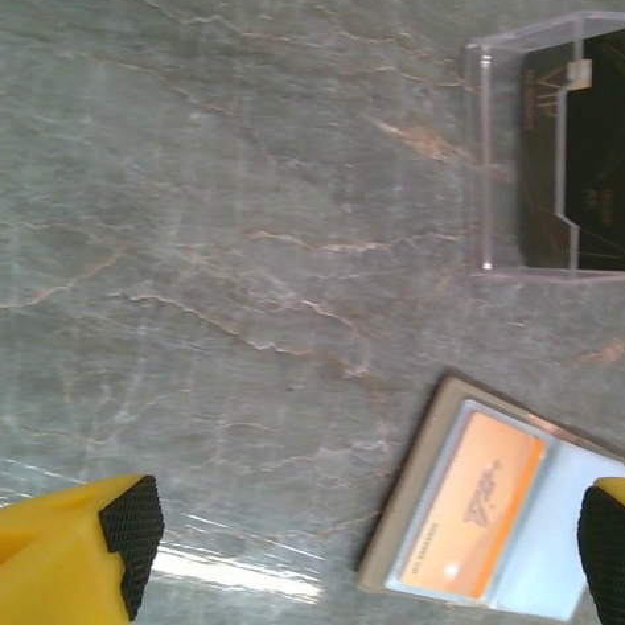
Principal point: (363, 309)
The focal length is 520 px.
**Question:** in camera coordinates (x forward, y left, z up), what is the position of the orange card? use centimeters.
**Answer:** (25.3, -5.4, -9.7)

